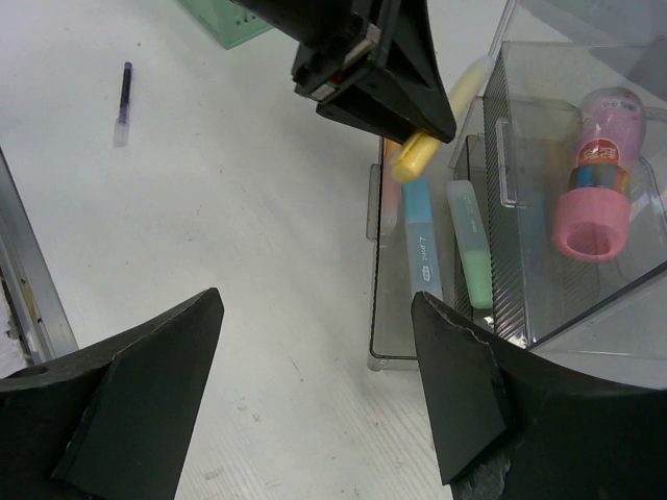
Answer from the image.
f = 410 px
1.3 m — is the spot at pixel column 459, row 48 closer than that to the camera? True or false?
True

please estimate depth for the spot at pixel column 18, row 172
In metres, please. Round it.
0.46 m

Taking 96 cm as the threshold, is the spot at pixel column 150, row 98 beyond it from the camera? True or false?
False

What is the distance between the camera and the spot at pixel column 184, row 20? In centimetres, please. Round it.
58 cm

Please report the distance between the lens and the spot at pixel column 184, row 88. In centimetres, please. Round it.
52 cm

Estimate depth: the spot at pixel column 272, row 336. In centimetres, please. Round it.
37 cm

